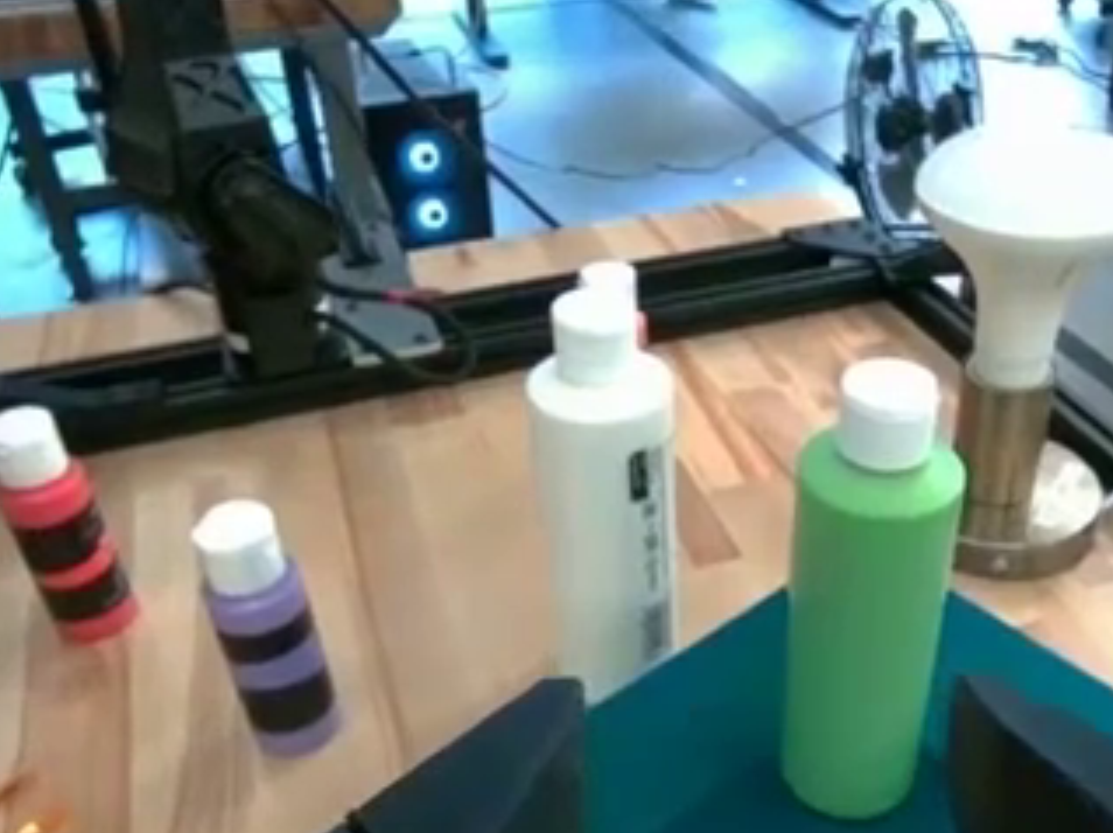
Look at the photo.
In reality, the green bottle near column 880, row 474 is 5 cm wide.
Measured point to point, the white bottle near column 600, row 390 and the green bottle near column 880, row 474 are 10 cm apart.
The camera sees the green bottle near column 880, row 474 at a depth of 33 cm.
